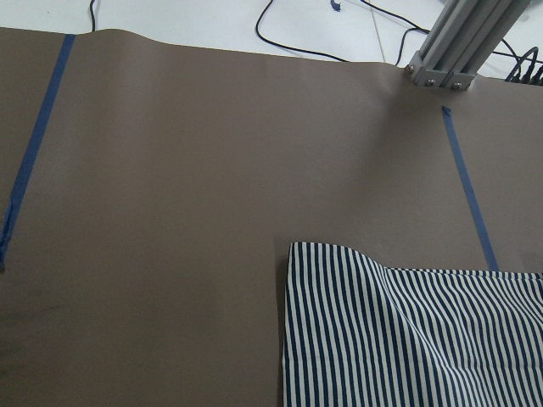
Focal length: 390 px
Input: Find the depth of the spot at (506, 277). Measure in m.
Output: 0.343 m
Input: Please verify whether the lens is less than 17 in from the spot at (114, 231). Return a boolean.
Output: True
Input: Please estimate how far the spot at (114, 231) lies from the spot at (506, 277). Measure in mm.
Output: 331 mm
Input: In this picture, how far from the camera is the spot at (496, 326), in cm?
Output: 31.4 cm
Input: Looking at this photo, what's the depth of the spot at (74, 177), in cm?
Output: 32.6 cm
